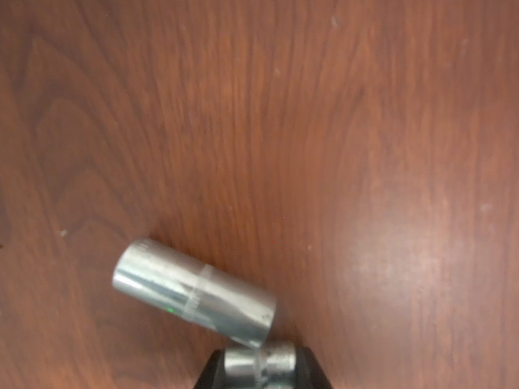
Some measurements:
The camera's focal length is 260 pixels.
the longer socket at (193,292) length:
4.9 centimeters
camera-to-longer socket at (193,292) distance:
7.7 centimeters
depth of the short silver socket at (262,372):
8.4 centimeters
